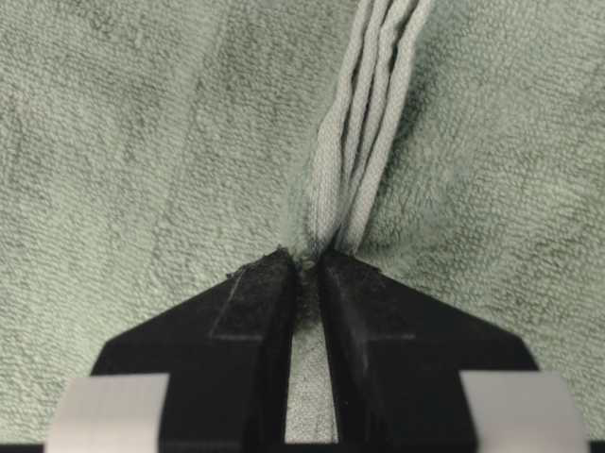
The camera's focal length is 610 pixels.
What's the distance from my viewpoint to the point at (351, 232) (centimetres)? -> Roughly 15.0 cm
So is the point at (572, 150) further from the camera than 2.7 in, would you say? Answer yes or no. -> Yes
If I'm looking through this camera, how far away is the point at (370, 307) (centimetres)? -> Roughly 10.4 cm
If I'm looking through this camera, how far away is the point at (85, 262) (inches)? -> Roughly 6.8 in
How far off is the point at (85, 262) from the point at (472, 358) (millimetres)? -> Roughly 122 mm
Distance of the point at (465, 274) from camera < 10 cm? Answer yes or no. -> No
